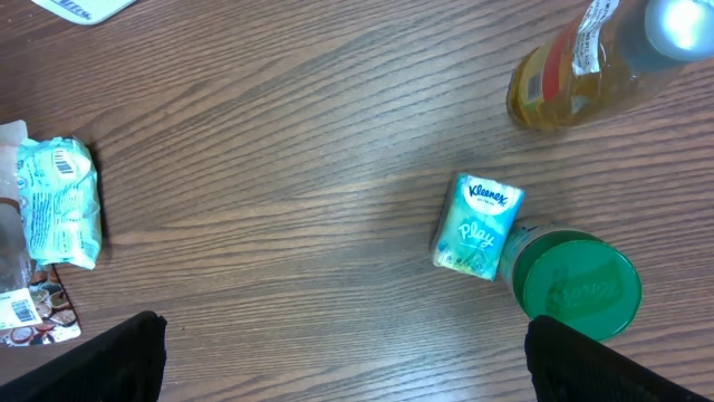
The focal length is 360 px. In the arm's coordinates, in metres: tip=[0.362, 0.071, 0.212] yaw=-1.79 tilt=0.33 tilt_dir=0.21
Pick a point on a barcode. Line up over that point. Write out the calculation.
Barcode: at (537, 79)
Spot straight below the gripper: (391, 208)
Error right in the picture ~ 0.090 m
Error up in the picture ~ 0.092 m
Picture right, in the arm's axes = (cos(yaw), sin(yaw)) = (cos(-1.79), sin(-1.79)) = (-0.217, -0.976)
Picture up, in the arm's axes = (-sin(yaw), cos(yaw)) = (0.976, -0.217)
Move = error right * picture right + error up * picture up = 0.090 * (-0.217, -0.976) + 0.092 * (0.976, -0.217) = (0.070, -0.108) m
New position = tip + move = (0.362, 0.071) + (0.070, -0.108) = (0.432, -0.037) m
Distance to move = sqrt(0.070**2 + (-0.108)**2) = 0.129 m
Lined up to begin with (within 0.02 m)? 0.129 >= 0.02, so no
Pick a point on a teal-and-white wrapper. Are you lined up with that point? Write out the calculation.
Teal-and-white wrapper: at (482, 206)
Spot straight below the gripper: (391, 208)
Error right in the picture ~ 0.069 m
Error up in the picture ~ 0.008 m
Picture right, in the arm's axes = (cos(yaw), sin(yaw)) = (cos(-1.79), sin(-1.79)) = (-0.217, -0.976)
Picture up, in the arm's axes = (-sin(yaw), cos(yaw)) = (0.976, -0.217)
Move = error right * picture right + error up * picture up = 0.069 * (-0.217, -0.976) + 0.008 * (0.976, -0.217) = (-0.007, -0.069) m
New position = tip + move = (0.362, 0.071) + (-0.007, -0.069) = (0.355, 0.002) m
Distance to move = sqrt((-0.007)**2 + (-0.069)**2) = 0.069 m
Lined up (within 0.02 m)? 0.069 >= 0.02, so no
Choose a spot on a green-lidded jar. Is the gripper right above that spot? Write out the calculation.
Green-lidded jar: at (571, 278)
Spot straight below the gripper: (391, 208)
Error right in the picture ~ 0.112 m
Error up in the picture ~ -0.026 m
Picture right, in the arm's axes = (cos(yaw), sin(yaw)) = (cos(-1.79), sin(-1.79)) = (-0.217, -0.976)
Picture up, in the arm's axes = (-sin(yaw), cos(yaw)) = (0.976, -0.217)
Move = error right * picture right + error up * picture up = 0.112 * (-0.217, -0.976) + (-0.026) * (0.976, -0.217) = (-0.050, -0.104) m
New position = tip + move = (0.362, 0.071) + (-0.050, -0.104) = (0.312, -0.033) m
Distance to move = sqrt((-0.050)**2 + (-0.104)**2) = 0.115 m
Lined up (within 0.02 m)? 0.115 >= 0.02, so no
